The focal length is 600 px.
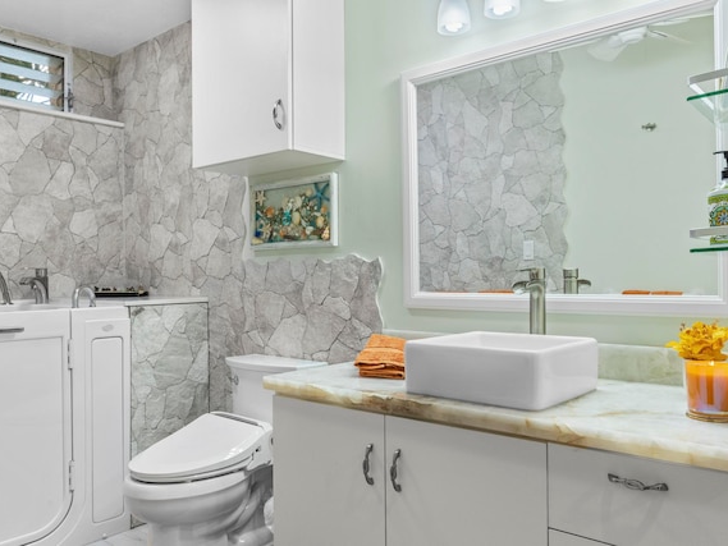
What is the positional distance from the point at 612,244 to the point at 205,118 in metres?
1.63

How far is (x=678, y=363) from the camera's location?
158 cm

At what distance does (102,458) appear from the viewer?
2.62 m

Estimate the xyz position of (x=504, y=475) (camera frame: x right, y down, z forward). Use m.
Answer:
(0.30, 0.43, 1.30)

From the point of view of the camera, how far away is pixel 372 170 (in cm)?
228

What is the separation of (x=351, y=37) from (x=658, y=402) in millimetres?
1691

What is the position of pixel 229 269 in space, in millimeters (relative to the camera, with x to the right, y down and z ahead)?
(-636, -18, 2855)

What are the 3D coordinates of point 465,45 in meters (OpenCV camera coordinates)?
(0.34, -0.76, 2.02)

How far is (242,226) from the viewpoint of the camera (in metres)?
2.80

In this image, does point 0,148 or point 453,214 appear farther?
point 0,148

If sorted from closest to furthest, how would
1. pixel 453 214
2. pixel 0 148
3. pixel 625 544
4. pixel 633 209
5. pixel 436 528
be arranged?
pixel 625 544 → pixel 436 528 → pixel 633 209 → pixel 453 214 → pixel 0 148

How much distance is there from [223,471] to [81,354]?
95 cm

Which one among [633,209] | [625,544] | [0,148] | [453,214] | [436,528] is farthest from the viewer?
[0,148]

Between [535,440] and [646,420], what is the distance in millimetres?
231

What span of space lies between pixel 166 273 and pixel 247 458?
4.60 ft

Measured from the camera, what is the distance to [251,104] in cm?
226

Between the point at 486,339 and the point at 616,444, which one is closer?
the point at 616,444

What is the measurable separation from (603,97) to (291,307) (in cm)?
145

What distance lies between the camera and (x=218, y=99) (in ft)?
7.84

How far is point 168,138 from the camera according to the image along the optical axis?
3210 millimetres

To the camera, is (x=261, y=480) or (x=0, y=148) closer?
(x=261, y=480)

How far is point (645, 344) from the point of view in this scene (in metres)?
1.66

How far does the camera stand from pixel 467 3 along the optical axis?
79.2 inches
